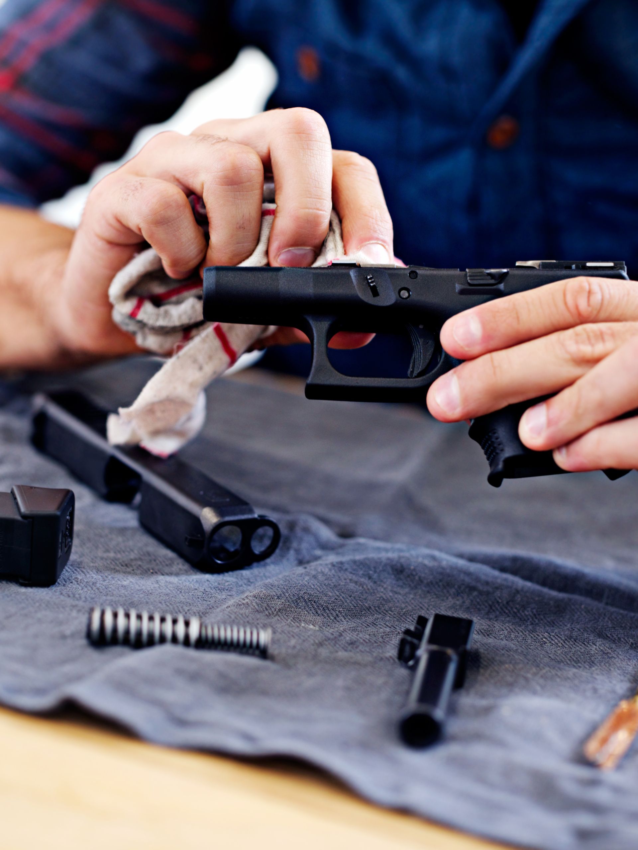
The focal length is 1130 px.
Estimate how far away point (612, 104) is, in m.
0.679
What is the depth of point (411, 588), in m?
0.452
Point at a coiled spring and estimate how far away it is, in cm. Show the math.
Pixel: (172, 632)
Endpoints: (88, 624), (269, 641)
Apparent span = sqrt((269 - 88)**2 + (641 - 624)**2) = 182 px
Physical span ~ 6.2 cm
Depth = focal length * physical span / apparent span = 1130 * 6.2 / 182 = 38.5 cm
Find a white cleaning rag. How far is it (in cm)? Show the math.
Pixel: (184, 341)
Endpoints: (122, 443), (265, 203)
Apparent span = sqrt((265 - 122)**2 + (443 - 203)**2) = 279 px
Physical span ~ 12.6 cm
Depth = focal length * physical span / apparent span = 1130 * 12.6 / 279 = 51.0 cm
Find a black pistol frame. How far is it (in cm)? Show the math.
Pixel: (394, 314)
Endpoints: (207, 277), (622, 471)
Apparent span = sqrt((622 - 207)**2 + (471 - 277)**2) = 458 px
Physical span ~ 18.0 cm
Depth = focal length * physical span / apparent span = 1130 * 18.0 / 458 = 44.4 cm
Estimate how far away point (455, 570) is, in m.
0.465
